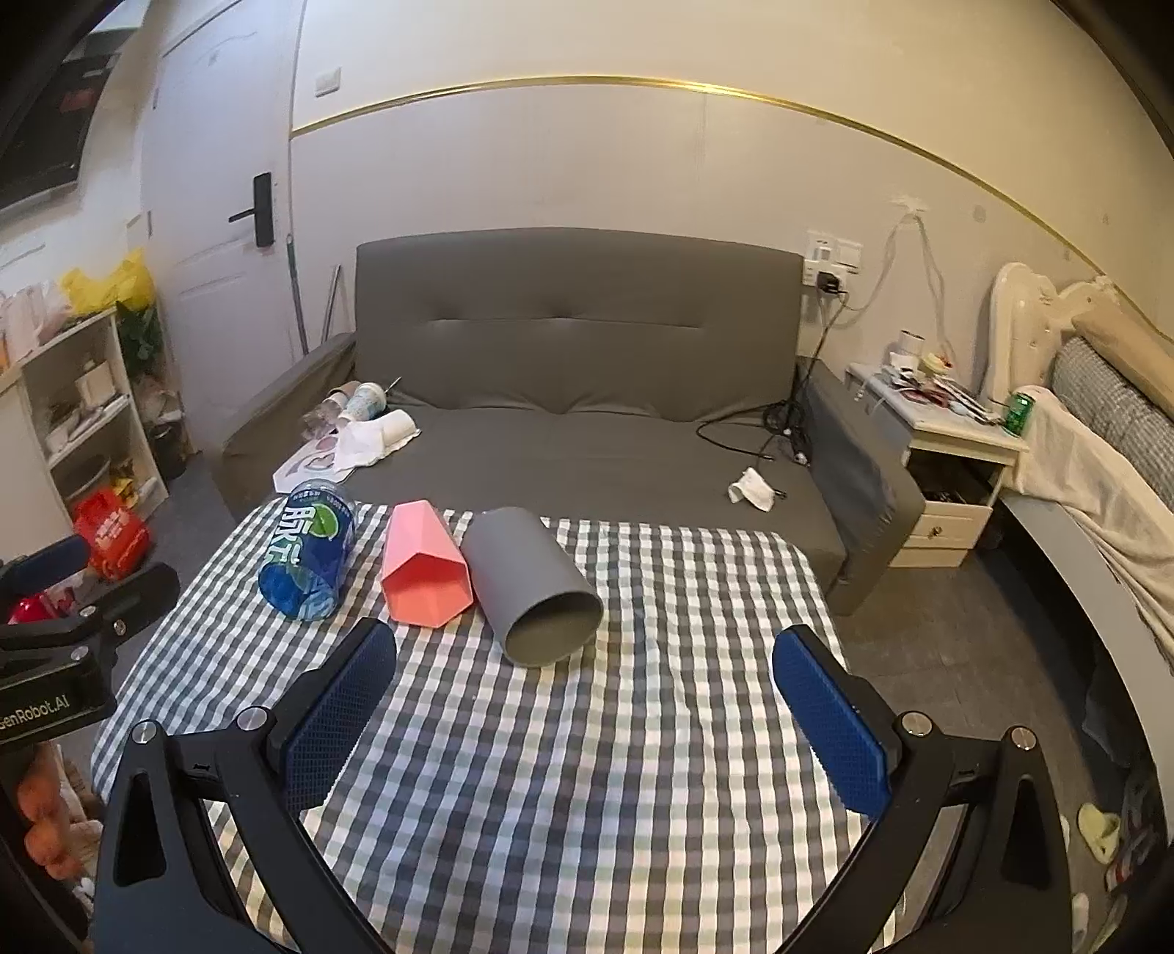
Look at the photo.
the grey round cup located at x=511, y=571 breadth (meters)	0.07
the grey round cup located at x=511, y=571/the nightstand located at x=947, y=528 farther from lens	nightstand
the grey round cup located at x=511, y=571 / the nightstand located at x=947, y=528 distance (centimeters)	128
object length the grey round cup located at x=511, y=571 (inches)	5
